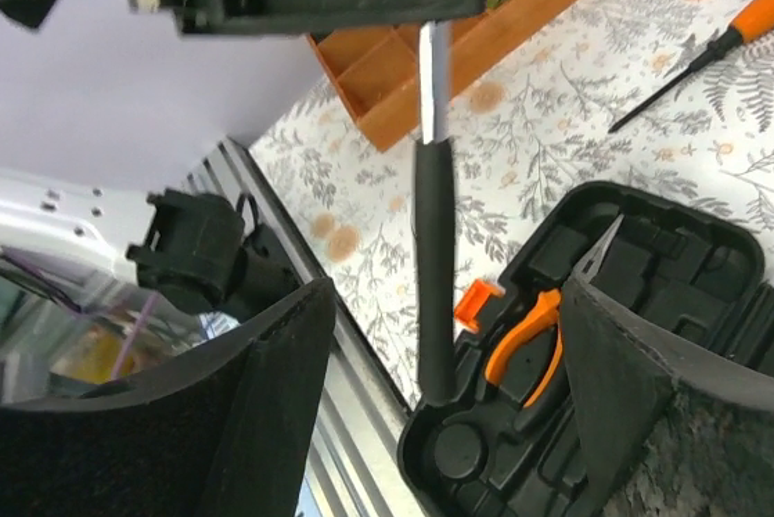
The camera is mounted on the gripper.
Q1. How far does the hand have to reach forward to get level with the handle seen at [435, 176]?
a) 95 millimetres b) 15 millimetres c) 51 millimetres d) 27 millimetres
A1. c) 51 millimetres

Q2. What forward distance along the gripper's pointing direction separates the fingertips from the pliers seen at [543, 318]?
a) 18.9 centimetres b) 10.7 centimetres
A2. b) 10.7 centimetres

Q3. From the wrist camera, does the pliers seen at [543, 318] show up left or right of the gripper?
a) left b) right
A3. b) right

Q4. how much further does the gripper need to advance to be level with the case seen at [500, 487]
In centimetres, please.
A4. 0.8 centimetres

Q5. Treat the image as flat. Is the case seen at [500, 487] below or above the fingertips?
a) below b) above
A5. a) below

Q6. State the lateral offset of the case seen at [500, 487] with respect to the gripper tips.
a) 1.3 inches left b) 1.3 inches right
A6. b) 1.3 inches right

